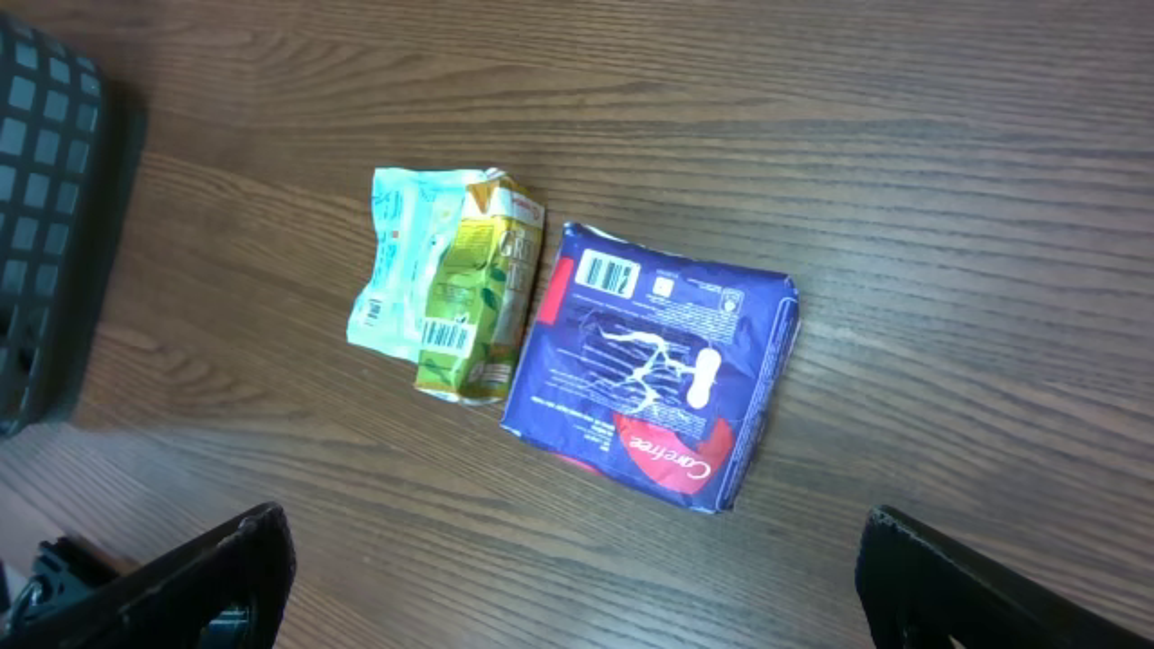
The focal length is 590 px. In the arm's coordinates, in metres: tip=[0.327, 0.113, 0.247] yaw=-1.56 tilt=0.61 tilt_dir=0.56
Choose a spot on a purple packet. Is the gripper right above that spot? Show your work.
Purple packet: pixel (662, 332)
Where the gripper would land: (714, 426)
Error right in the image ≈ -0.025 m
Error up in the image ≈ 0.045 m
Image right, in the arm's axes = (cos(yaw), sin(yaw)) = (cos(-1.56), sin(-1.56)) = (0.011, -1.000)
Image up, in the arm's axes = (-sin(yaw), cos(yaw)) = (1.000, 0.011)
Move = error right * image right + error up * image up = -0.025 * (0.011, -1.000) + 0.045 * (1.000, 0.011) = (0.045, 0.025) m
Goal = tip + move = (0.327, 0.113) + (0.045, 0.025) = (0.372, 0.138) m
Length of the move = sqrt(0.045^2 + 0.025^2) = 0.051 m
Lined up (within 0.02 m)? 0.051 >= 0.02, so no
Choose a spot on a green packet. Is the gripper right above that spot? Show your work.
Green packet: pixel (458, 219)
Where the gripper would land: (714, 426)
Error right in the image ≈ -0.164 m
Error up in the image ≈ 0.124 m
Image right, in the arm's axes = (cos(yaw), sin(yaw)) = (cos(-1.56), sin(-1.56)) = (0.011, -1.000)
Image up, in the arm's axes = (-sin(yaw), cos(yaw)) = (1.000, 0.011)
Move = error right * image right + error up * image up = -0.164 * (0.011, -1.000) + 0.124 * (1.000, 0.011) = (0.122, 0.165) m
Goal = tip + move = (0.327, 0.113) + (0.122, 0.165) = (0.449, 0.278) m
Length of the move = sqrt(0.122^2 + 0.165^2) = 0.205 m
Lined up (within 0.02 m)? 0.205 >= 0.02, so no
